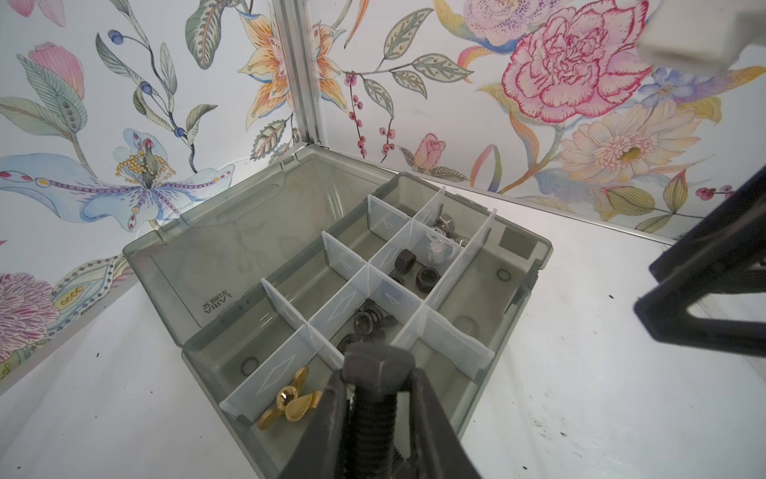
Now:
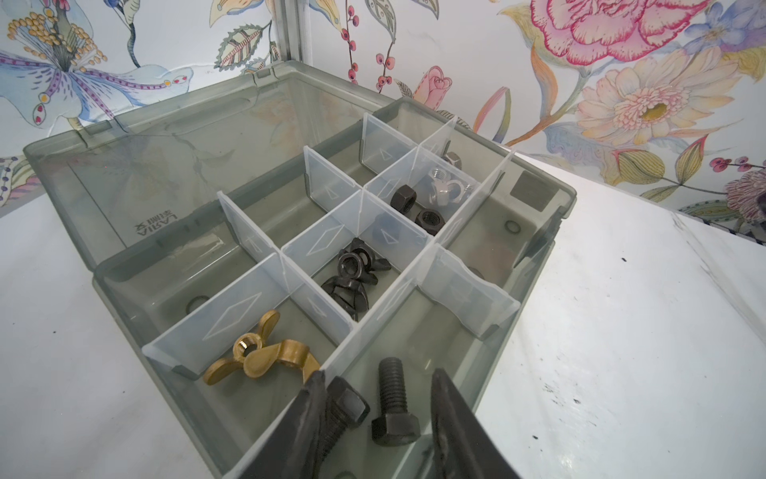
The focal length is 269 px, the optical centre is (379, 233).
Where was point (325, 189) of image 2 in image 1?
[340, 261]
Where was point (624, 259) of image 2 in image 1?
[611, 296]
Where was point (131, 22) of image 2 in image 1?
[191, 143]
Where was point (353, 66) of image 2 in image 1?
[361, 138]
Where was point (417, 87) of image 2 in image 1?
[416, 150]
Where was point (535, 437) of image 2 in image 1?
[525, 468]
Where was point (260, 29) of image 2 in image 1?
[284, 121]
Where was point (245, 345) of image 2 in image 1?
[285, 396]
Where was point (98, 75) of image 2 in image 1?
[169, 185]
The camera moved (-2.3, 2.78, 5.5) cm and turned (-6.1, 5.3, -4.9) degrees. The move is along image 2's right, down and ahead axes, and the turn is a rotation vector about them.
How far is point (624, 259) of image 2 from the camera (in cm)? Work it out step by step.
Match in image 1: (611, 296)
Lens distortion: small
Corrected for the turn = (611, 296) rotated by (6.1, -5.3, 4.9) degrees = (562, 280)
Shift in x = 562 − 624 = -62 px
Pixels from centre = 562 − 379 = 183 px
Depth = (focal length × move right − pixels from centre × move ahead) ÷ shift = (269 × (-2.3) − 183 × 5.5) ÷ (-62) = (-618.7 − 1006.5) ÷ (-62) = -1625.2 ÷ (-62) = 26.2 cm
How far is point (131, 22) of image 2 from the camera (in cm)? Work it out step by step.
Match in image 1: (191, 143)
Lens distortion: small, but non-square pixels can throw off triangulation
Depth ≈ 28.2 cm
